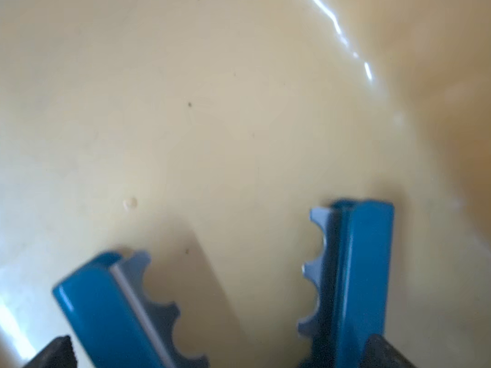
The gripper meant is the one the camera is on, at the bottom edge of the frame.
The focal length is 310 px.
how far should the hand go to the side and up or down to be in front of the spread teal pruning pliers seen at <128, 333>
Measure in inches. Number only. Positive means right and up. -> -1.0, +0.5
